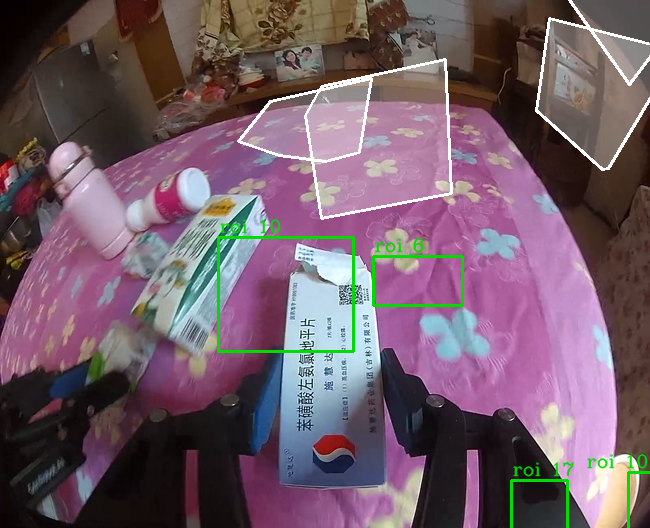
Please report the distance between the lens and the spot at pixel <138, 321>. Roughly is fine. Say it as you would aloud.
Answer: Seven inches
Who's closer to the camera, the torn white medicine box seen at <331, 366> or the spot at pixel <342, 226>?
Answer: The torn white medicine box seen at <331, 366>
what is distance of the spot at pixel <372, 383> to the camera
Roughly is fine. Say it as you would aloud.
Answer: Four inches
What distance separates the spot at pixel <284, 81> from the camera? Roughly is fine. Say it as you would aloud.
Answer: Thirty-eight inches
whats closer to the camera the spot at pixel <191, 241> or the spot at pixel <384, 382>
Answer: The spot at pixel <384, 382>
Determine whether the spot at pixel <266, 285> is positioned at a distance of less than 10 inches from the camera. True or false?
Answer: True
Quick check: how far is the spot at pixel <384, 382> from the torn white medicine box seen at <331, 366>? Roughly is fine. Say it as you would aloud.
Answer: One inch
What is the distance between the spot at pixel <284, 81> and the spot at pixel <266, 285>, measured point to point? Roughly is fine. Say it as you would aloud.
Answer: Fifty-three inches
